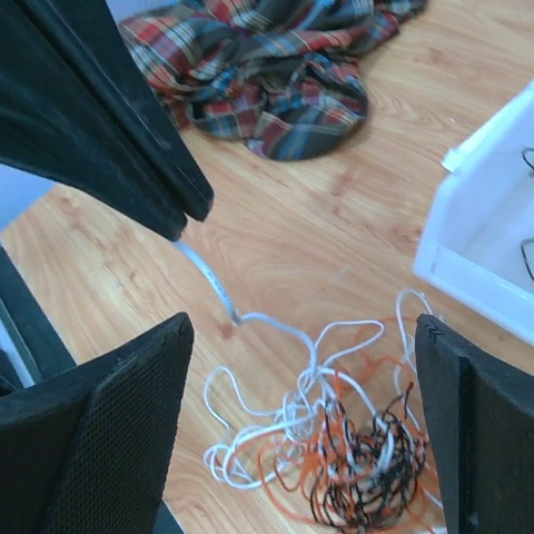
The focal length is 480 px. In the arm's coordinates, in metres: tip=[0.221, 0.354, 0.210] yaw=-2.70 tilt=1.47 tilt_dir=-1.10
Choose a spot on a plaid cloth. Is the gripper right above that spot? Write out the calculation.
Plaid cloth: at (247, 61)
Where the gripper would land: (391, 447)
Error right in the picture: about -0.110 m
Error up in the picture: about 0.368 m
Picture right, in the arm's axes = (cos(yaw), sin(yaw)) = (cos(-2.70), sin(-2.70)) = (-0.904, -0.427)
Picture up, in the arm's axes = (-sin(yaw), cos(yaw)) = (0.427, -0.904)
Move = error right * picture right + error up * picture up = -0.110 * (-0.904, -0.427) + 0.368 * (0.427, -0.904) = (0.257, -0.286) m
Goal = tip + move = (0.221, 0.354) + (0.257, -0.286) = (0.478, 0.068) m
Distance to move = sqrt(0.257^2 + (-0.286)^2) = 0.385 m
Lined up (within 0.02 m)? 0.385 >= 0.02, so no
